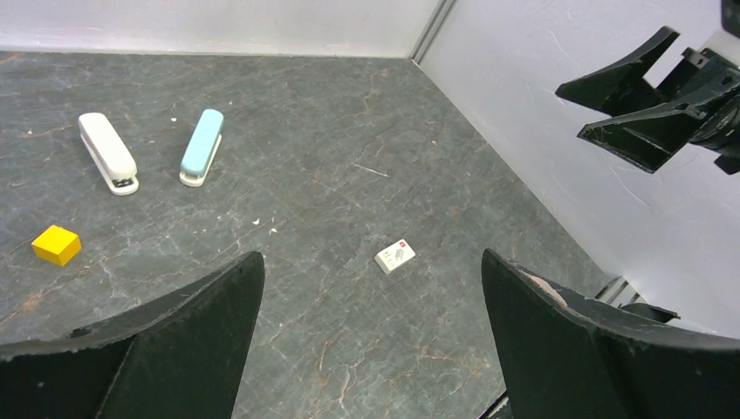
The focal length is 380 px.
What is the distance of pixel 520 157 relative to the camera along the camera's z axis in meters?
0.87

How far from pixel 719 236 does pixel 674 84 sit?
0.43 metres

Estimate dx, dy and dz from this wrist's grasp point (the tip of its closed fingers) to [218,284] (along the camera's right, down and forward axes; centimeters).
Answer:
(-4.2, 0.2, -4.4)

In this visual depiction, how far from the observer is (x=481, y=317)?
21.95 inches

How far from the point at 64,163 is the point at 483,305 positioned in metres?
0.58

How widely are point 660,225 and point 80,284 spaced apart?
2.943ft

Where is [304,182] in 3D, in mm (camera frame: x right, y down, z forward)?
(-107, -42, 572)

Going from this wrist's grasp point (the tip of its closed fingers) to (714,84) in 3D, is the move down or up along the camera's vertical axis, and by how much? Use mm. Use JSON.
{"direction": "up", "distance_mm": 127}

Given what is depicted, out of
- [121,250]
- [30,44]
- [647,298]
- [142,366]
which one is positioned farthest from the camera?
[647,298]

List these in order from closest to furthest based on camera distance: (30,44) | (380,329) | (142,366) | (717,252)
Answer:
(142,366), (380,329), (30,44), (717,252)

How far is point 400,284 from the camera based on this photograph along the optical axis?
0.53m

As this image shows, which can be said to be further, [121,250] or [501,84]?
[501,84]

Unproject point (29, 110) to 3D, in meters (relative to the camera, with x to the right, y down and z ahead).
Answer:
(-0.422, -0.122, 0.455)

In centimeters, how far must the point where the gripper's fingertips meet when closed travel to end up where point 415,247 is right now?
44.4

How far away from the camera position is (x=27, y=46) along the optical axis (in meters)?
0.51

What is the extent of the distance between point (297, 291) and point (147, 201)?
0.21 meters

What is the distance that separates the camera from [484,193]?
2.474ft

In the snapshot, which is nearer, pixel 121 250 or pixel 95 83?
pixel 121 250

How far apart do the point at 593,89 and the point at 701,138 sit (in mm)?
115

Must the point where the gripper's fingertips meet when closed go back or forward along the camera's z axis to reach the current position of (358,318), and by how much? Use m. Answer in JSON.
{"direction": "forward", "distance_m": 0.324}

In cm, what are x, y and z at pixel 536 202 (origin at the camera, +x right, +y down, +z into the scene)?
(34.7, -1.7, 81.4)

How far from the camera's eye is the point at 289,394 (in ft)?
1.27

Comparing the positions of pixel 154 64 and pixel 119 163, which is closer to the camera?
pixel 119 163

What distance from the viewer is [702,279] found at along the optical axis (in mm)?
683

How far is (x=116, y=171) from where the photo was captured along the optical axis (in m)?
0.41

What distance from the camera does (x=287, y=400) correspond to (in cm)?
38.4

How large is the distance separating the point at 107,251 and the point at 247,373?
0.20 m
